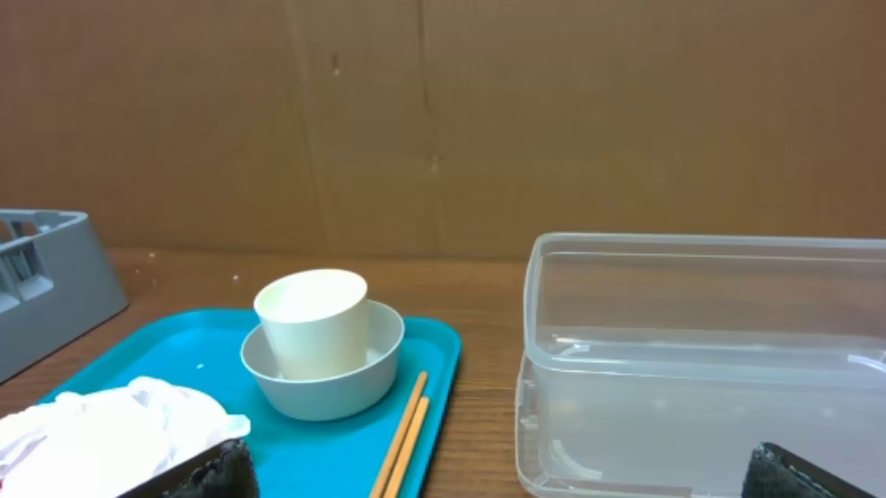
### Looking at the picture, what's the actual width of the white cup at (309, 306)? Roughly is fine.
That'd be about 7 cm.

